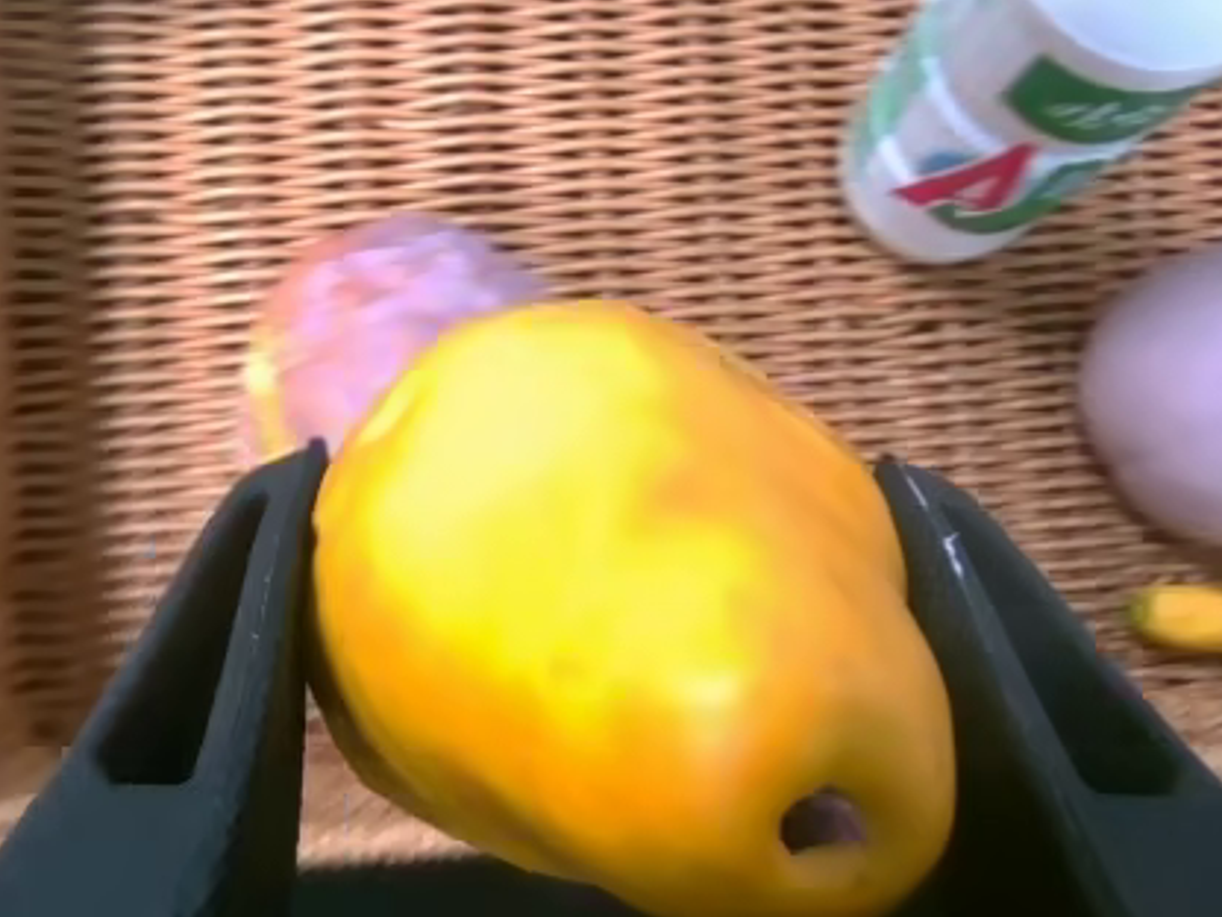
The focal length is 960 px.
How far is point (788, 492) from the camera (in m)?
0.090
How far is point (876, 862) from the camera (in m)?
0.074
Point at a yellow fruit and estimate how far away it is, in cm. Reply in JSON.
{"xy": [638, 686], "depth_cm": 7.3}
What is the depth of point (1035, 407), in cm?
24.2
